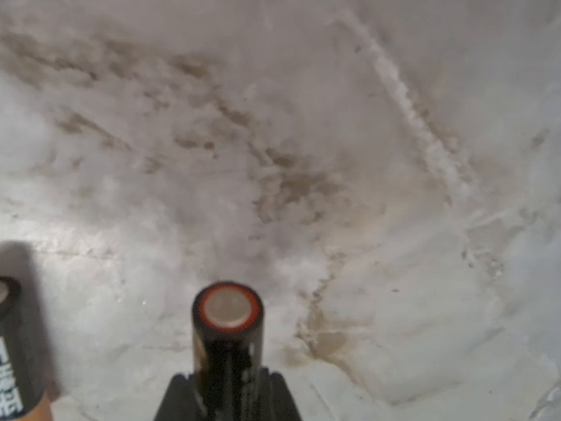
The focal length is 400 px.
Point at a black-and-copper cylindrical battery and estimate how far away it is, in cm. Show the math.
Position in the image: (227, 304)
Edges: (196, 389), (256, 389)
Apparent size = 256 - 196 = 60 px
Physical size ~ 1.1 cm
Depth = focal length * physical size / apparent size = 400 * 1.1 / 60 = 7.3 cm
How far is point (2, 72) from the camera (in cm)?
8.0
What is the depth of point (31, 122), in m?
0.09
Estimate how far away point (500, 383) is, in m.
0.17
